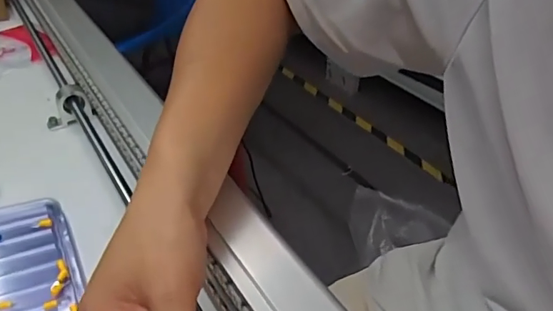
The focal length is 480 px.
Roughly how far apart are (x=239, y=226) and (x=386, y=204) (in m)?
0.826

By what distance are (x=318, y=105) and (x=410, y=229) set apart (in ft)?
2.558

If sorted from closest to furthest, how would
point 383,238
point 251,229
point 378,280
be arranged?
1. point 251,229
2. point 378,280
3. point 383,238

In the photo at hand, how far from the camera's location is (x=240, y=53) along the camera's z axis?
0.374 m

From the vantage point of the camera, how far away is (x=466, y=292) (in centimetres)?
38.8

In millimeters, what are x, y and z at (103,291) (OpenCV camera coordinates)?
(-96, 75, 253)

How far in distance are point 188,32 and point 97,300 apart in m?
0.216

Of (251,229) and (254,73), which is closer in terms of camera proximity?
(251,229)

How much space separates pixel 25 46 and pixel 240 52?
58.1 cm

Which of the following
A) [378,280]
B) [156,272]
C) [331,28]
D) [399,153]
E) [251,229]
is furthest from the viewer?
[399,153]

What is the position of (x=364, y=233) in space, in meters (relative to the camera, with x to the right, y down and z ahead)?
(0.191, 0.176, 1.120)

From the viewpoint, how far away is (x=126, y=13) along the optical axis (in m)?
1.278

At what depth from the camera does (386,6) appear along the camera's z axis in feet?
1.091

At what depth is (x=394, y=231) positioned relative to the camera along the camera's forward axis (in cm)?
111.7

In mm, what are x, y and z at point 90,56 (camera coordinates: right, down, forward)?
(-216, -114, 525)

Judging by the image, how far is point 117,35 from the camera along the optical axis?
132.7cm

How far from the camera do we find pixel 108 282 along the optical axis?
9.97 inches

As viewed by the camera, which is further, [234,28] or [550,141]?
[234,28]

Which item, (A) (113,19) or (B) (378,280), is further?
(A) (113,19)

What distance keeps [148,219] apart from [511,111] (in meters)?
0.205

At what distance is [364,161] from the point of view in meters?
1.599

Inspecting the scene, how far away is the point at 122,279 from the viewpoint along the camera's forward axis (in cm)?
25.3

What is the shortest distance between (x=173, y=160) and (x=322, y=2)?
16.9 cm
